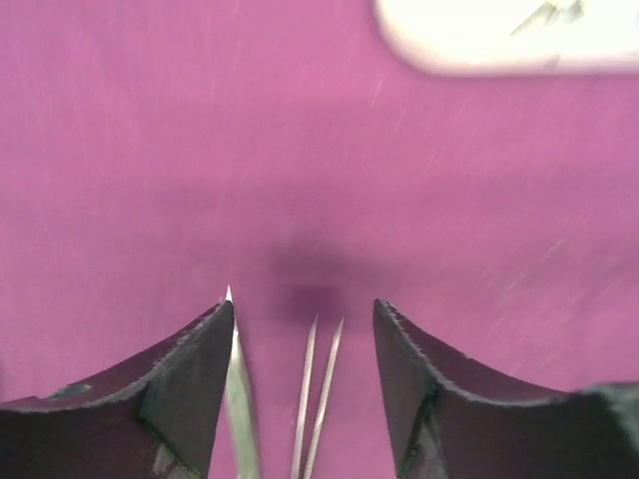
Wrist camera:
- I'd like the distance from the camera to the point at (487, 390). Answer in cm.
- The camera is separated from the point at (487, 390) by 6.7 cm.
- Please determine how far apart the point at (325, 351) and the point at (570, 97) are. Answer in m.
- The distance separating the point at (325, 351) and the point at (570, 97) is roughly 0.169 m.
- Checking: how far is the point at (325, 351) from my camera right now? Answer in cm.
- Along the camera's viewing axis, the point at (325, 351) is 19.8 cm out.
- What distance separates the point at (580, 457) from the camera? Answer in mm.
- The distance from the camera to the point at (580, 457) is 38 mm.
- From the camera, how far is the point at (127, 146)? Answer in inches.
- From the viewpoint of this photo, the point at (127, 146) is 7.2 in away.
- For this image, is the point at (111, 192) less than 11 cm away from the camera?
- no
